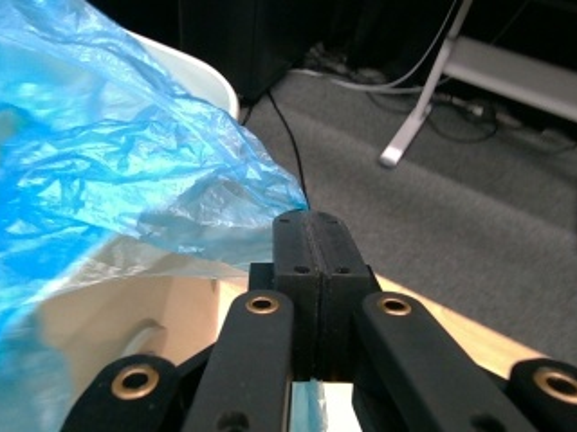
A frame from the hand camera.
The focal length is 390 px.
Quick one: depth of the spot at [356, 132]?
1: 5.5 feet 2: 0.9 feet 3: 1.6 feet 4: 2.9 feet
Answer:
1: 5.5 feet
Quick one: depth of the spot at [426, 116]?
1: 31.4 feet 2: 18.0 feet 3: 10.3 feet 4: 5.9 feet
Answer:
4: 5.9 feet
Quick one: depth of the spot at [274, 303]?
1: 0.2 feet 2: 0.6 feet 3: 0.4 feet
Answer:
1: 0.2 feet
Quick one: depth of the spot at [572, 99]?
1: 2.2 feet 2: 4.8 feet
Answer:
2: 4.8 feet
Quick one: depth of the spot at [541, 301]?
1: 4.0 feet 2: 2.2 feet 3: 1.2 feet
Answer:
1: 4.0 feet
Quick one: depth of the spot at [466, 38]?
1: 6.9 feet 2: 4.9 feet
Answer:
2: 4.9 feet
